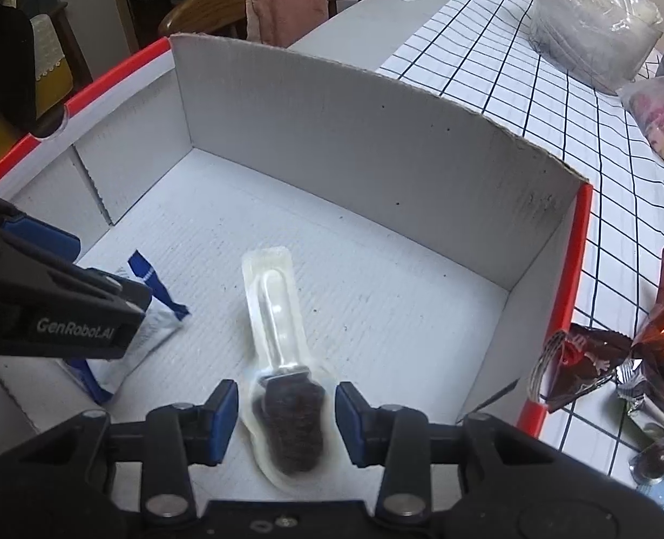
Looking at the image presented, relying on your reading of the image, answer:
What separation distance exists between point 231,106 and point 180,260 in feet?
0.38

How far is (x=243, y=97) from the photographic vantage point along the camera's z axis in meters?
0.25

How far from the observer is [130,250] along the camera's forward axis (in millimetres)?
260

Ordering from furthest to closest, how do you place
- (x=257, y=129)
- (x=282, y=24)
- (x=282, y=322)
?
(x=282, y=24)
(x=257, y=129)
(x=282, y=322)

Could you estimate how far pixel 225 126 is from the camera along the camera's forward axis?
0.28 m

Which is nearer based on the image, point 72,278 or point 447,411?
point 72,278

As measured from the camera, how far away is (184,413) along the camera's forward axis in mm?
93

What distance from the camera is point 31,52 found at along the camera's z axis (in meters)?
1.05

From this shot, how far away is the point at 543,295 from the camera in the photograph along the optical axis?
162mm

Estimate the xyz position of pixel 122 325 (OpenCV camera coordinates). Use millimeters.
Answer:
(-66, 17, 114)

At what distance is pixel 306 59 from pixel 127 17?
2.06 m

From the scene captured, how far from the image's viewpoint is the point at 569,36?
0.44 metres

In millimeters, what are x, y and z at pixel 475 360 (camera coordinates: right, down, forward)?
(88, 54, 230)

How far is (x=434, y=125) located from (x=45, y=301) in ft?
0.65

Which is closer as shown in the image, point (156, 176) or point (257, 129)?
point (257, 129)

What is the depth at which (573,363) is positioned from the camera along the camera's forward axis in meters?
0.21

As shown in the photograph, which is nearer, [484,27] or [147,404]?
[147,404]

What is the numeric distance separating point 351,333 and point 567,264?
0.429ft

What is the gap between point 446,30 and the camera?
485mm

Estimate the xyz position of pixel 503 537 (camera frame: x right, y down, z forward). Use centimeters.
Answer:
(2.6, 3.8, 4.5)

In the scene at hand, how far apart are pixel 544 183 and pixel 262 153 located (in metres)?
0.19

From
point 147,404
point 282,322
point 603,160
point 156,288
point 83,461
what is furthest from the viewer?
point 603,160

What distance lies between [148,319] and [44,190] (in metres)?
0.11
